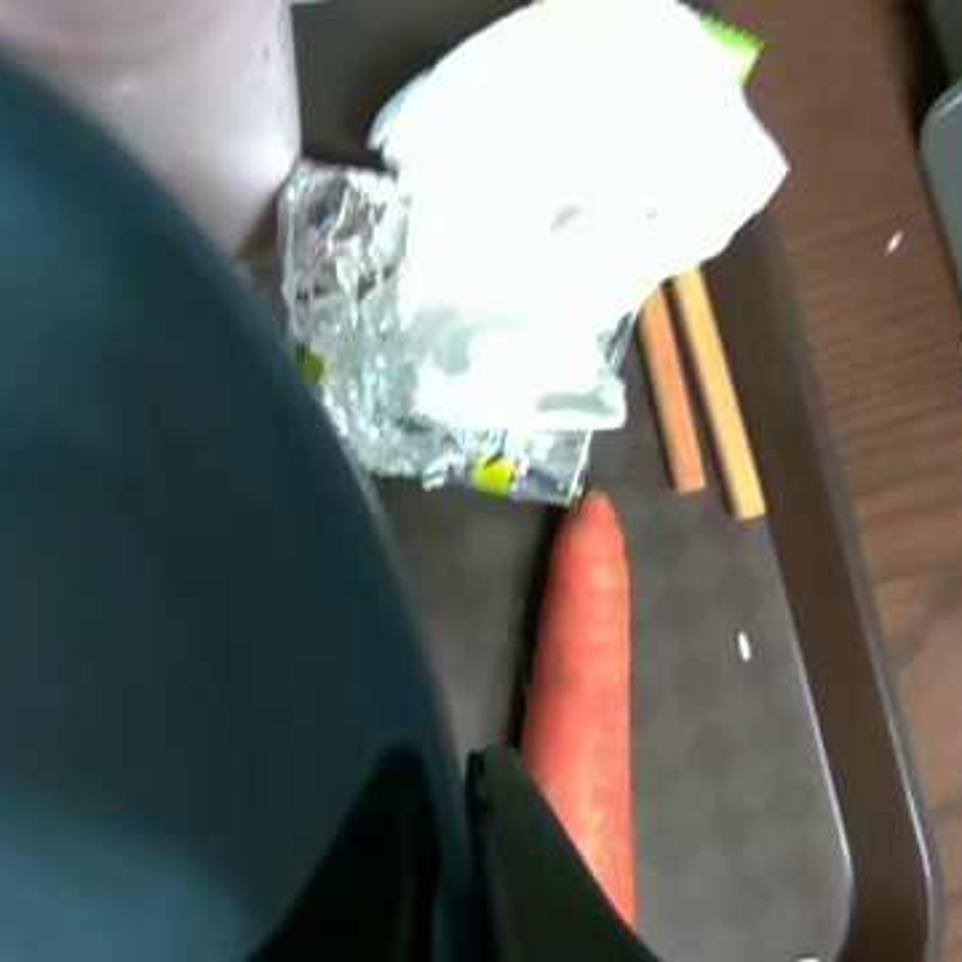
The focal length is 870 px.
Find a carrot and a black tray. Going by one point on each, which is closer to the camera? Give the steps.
Carrot: pixel (578, 738), depth ≈ 18.3 cm
Black tray: pixel (778, 816), depth ≈ 21.5 cm
Compare the depths: 18.3 < 21.5
Closer to the camera: carrot
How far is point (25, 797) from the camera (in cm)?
11.8
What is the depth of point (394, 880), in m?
0.07
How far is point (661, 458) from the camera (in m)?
0.22
